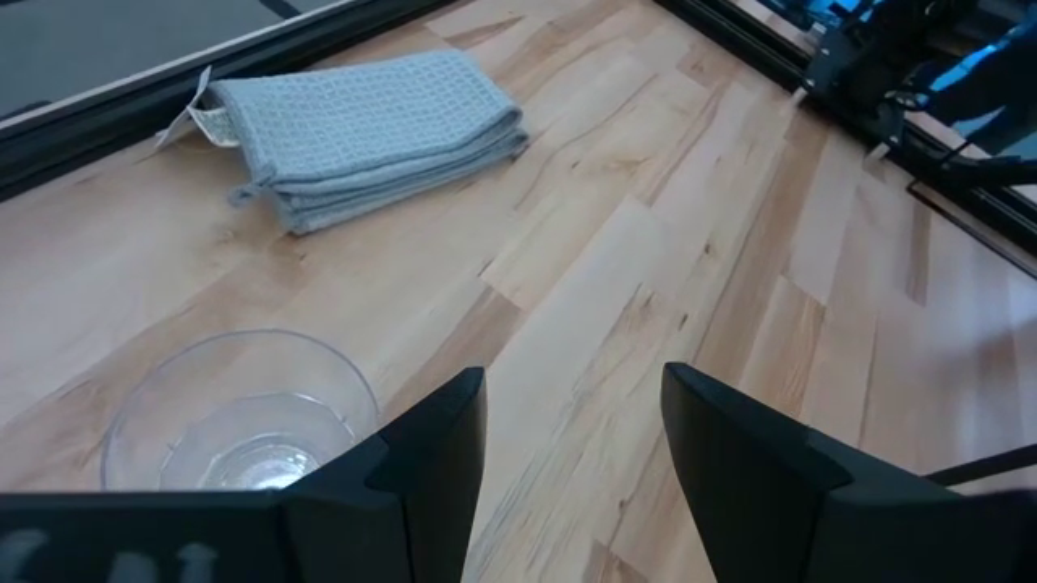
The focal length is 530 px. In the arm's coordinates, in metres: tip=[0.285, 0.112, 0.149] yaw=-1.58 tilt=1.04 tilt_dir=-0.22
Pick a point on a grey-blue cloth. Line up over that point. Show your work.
Grey-blue cloth: at (362, 135)
Spot straight below the gripper: (428, 549)
Offset right in the picture ≈ -0.071 m
Offset up in the picture ≈ 0.223 m
Picture right, in the arm's axes = (cos(yaw), sin(yaw)) = (cos(-1.58), sin(-1.58)) = (-0.009, -1.000)
Picture up, in the arm's axes = (-sin(yaw), cos(yaw)) = (1.000, -0.009)
Move = offset right · picture right + offset up · picture up = -0.071 · (-0.009, -1.000) + 0.223 · (1.000, -0.009) = (0.224, 0.069) m
Target = tip + move = (0.285, 0.112) + (0.224, 0.069) = (0.509, 0.181) m
Length of the move = √(0.224² + 0.069²) = 0.234 m
Lined up before moving (within 0.02 m)? 0.234 ≥ 0.02, so no
